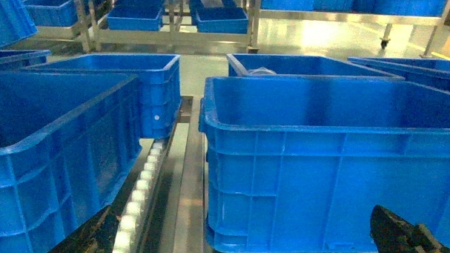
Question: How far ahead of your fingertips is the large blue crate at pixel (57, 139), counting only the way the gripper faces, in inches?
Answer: The large blue crate at pixel (57, 139) is 7.0 inches ahead.

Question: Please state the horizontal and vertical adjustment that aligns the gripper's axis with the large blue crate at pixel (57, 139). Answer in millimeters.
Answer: The alignment correction needed for the large blue crate at pixel (57, 139) in the gripper's frame is 164 millimeters left and 66 millimeters down.

